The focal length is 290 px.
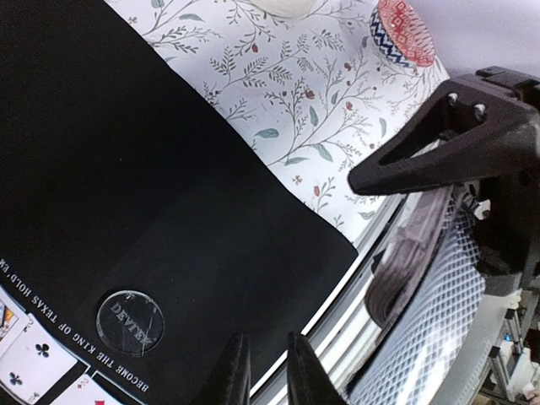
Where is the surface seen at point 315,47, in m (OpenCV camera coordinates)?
(0.059, -0.185, 0.315)

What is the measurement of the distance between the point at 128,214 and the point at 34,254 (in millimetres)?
96

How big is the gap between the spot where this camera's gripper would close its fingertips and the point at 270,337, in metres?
0.168

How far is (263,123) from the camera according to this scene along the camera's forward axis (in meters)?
0.280

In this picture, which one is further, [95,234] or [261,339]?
[261,339]

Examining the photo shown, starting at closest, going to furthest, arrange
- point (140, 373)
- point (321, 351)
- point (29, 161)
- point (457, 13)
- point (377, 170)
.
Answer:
point (377, 170), point (29, 161), point (140, 373), point (321, 351), point (457, 13)

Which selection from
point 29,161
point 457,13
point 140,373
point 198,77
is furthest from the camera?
point 457,13

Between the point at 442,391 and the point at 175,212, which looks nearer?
the point at 175,212

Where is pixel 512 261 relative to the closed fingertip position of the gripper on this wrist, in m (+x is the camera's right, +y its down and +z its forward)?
(0.120, -0.021, 0.010)

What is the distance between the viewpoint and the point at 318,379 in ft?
0.207

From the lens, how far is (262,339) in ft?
0.795

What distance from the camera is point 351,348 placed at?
1.005 ft

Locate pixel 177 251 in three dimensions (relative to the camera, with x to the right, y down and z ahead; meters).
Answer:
(-0.077, 0.045, 0.237)

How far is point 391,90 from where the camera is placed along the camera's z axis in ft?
1.190

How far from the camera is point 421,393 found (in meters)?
0.075

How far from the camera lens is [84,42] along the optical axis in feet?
0.685

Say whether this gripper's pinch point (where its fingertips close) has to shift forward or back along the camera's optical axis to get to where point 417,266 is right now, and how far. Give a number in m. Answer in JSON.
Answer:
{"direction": "back", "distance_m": 0.023}

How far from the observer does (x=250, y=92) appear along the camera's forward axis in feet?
0.907

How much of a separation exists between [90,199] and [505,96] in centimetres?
27.5

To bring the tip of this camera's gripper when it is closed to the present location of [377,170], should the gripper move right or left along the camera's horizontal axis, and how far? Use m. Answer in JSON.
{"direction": "right", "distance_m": 0.044}

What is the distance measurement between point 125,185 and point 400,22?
1.385 feet

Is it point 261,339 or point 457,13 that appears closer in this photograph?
point 261,339

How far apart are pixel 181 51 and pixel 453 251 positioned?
0.276 meters

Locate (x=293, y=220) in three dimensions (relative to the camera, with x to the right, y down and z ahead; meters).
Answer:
(0.025, 0.021, 0.277)

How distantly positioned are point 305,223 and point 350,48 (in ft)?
0.802

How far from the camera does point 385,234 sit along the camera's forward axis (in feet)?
1.100

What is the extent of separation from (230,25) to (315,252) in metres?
0.255
